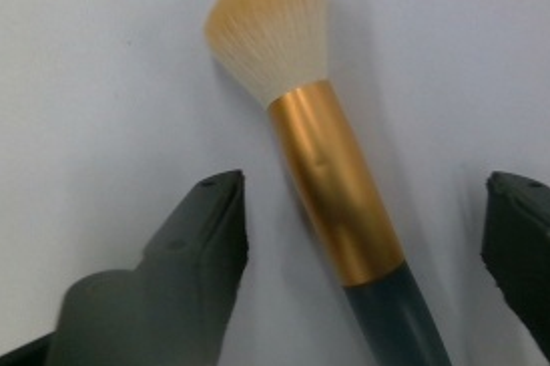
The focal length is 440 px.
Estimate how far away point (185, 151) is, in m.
0.120
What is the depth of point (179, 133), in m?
0.120
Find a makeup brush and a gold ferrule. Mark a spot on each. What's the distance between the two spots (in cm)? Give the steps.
Makeup brush: at (265, 23), depth ≈ 9.3 cm
Gold ferrule: at (338, 190), depth ≈ 9.7 cm
Difference across the image ≈ 3.9 cm
Depth difference = 9.7 − 9.3 = 0.4 cm
Straight-line distance = √(difference across the image² + depth difference²) = √(3.9² + 0.4²) = 3.9 cm
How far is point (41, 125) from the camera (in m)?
0.125
